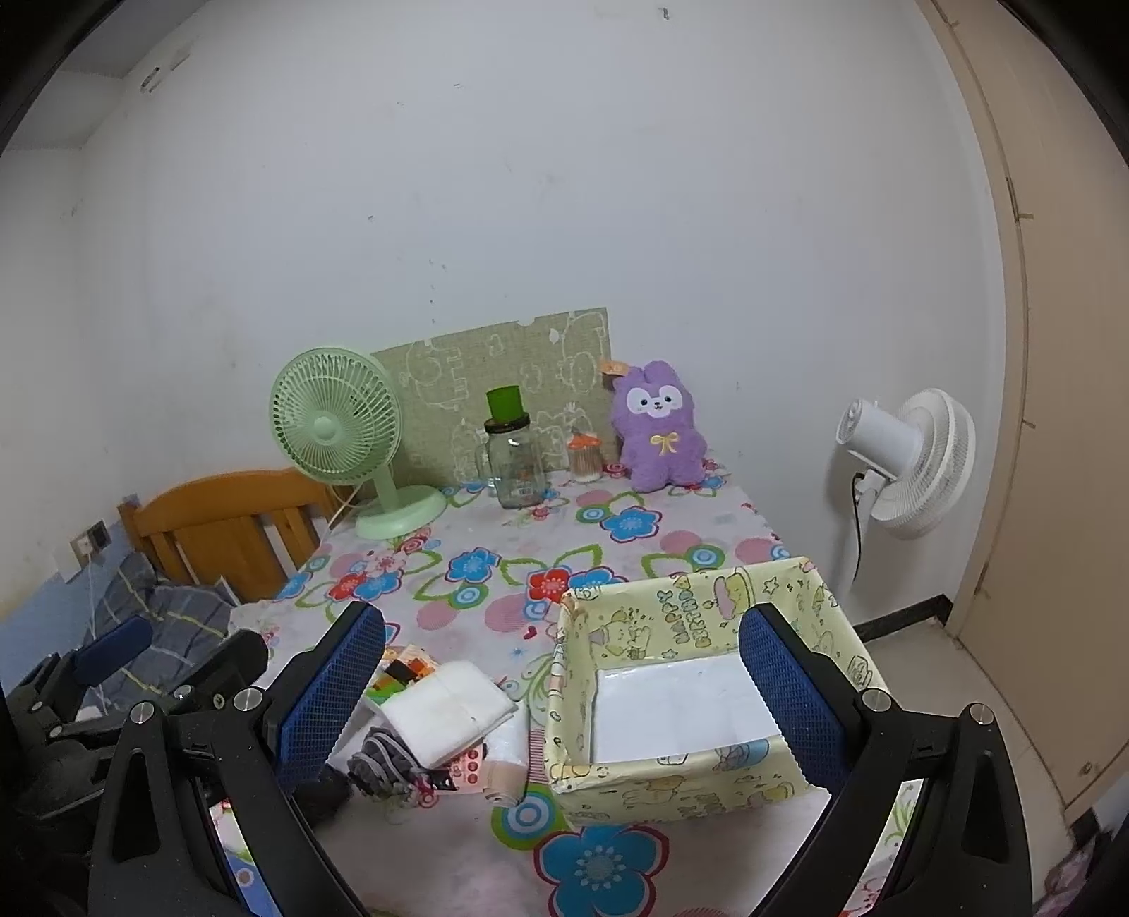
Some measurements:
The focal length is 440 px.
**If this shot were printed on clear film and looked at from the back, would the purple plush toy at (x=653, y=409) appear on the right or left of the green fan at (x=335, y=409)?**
left

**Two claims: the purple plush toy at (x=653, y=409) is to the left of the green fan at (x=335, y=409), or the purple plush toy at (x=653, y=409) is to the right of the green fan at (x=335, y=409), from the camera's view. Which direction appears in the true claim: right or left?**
right

